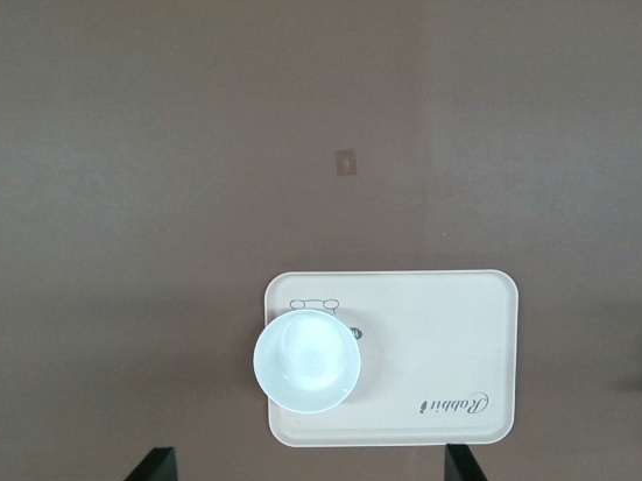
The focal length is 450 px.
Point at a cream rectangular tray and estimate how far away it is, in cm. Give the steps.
Pixel: (435, 331)
Edge pixels: (391, 272), (393, 445)
Size in pixels = √((393 − 391)² + (445 − 272)²) = 173 px
Physical size ≈ 21.9 cm
Distance from the camera = focal length × physical size / size in pixels = 450 × 21.9 / 173 = 57.0 cm
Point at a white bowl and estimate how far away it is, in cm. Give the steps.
Pixel: (305, 359)
Edge pixels: (253, 361), (359, 361)
Size in pixels = 359 − 253 = 106 px
Physical size ≈ 12.0 cm
Distance from the camera = focal length × physical size / size in pixels = 450 × 12.0 / 106 = 50.9 cm
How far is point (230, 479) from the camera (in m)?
0.579
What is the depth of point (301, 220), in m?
0.542
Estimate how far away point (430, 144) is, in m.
0.532
